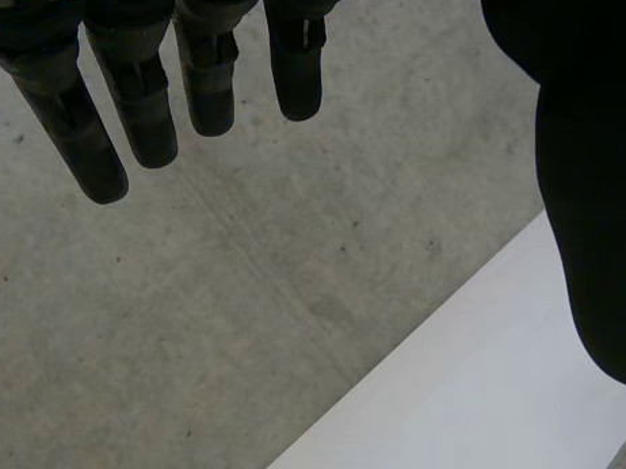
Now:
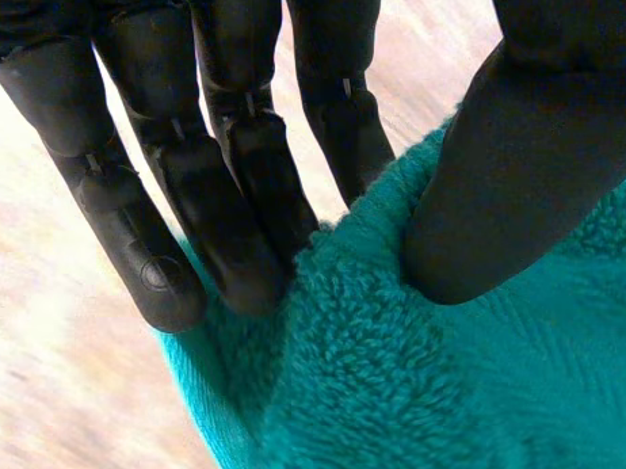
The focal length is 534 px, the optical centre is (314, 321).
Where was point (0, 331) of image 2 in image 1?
out of view
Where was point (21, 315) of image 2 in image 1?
out of view
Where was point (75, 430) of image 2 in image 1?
out of view
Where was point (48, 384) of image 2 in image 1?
out of view
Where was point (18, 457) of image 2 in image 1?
out of view
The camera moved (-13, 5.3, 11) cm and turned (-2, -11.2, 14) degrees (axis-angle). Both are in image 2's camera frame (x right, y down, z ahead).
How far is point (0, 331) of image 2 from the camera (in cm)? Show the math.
Same point in image 1: out of view, so can't triangulate
Depth ≈ 52.2 cm
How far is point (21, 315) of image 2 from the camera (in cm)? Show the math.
Same point in image 1: out of view, so can't triangulate
Depth ≈ 52.4 cm
